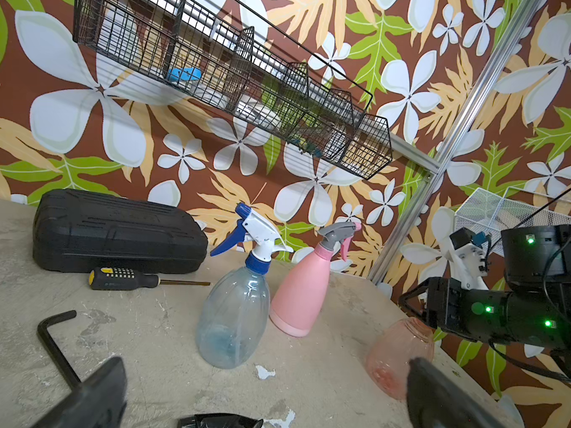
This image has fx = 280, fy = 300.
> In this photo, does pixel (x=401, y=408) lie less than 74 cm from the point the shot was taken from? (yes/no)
yes
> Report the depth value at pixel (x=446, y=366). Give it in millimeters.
663 mm
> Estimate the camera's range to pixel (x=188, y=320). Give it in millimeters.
405 mm
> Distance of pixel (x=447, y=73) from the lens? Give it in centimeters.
78.7 cm
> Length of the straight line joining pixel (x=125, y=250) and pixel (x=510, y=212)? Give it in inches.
32.9 in
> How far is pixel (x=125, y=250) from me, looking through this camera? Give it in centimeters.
39.9 cm
